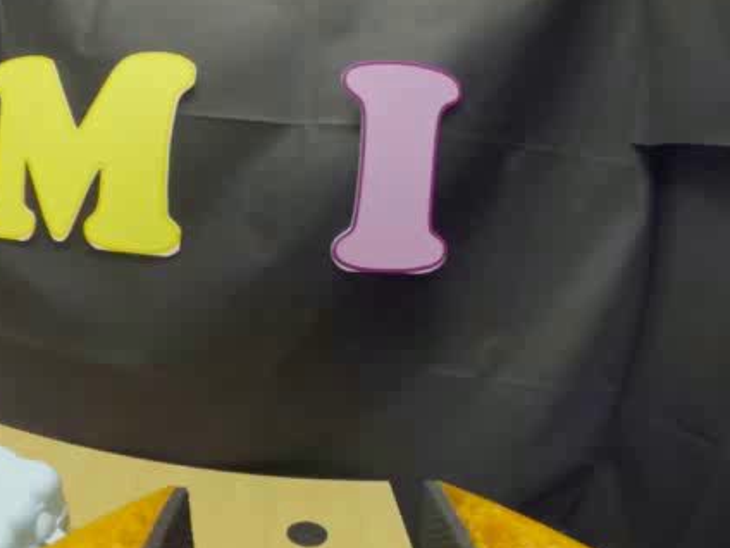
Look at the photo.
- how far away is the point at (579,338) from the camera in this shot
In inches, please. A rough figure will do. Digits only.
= 31
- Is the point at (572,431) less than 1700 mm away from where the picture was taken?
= Yes.
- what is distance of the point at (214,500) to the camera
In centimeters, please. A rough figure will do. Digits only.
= 71
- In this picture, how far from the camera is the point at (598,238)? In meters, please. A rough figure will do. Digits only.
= 0.79
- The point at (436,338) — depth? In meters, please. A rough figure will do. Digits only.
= 0.78
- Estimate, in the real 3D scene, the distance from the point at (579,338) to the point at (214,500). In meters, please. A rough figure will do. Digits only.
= 0.58
